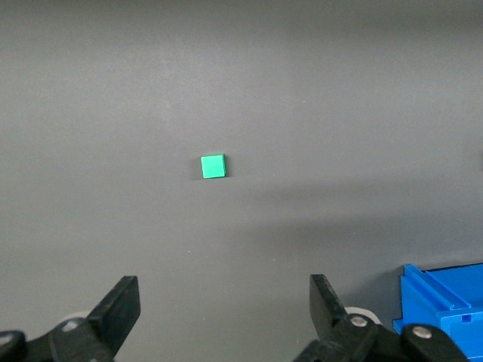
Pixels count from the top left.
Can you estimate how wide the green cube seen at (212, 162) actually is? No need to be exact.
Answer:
4 centimetres
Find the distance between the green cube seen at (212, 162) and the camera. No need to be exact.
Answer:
50 centimetres
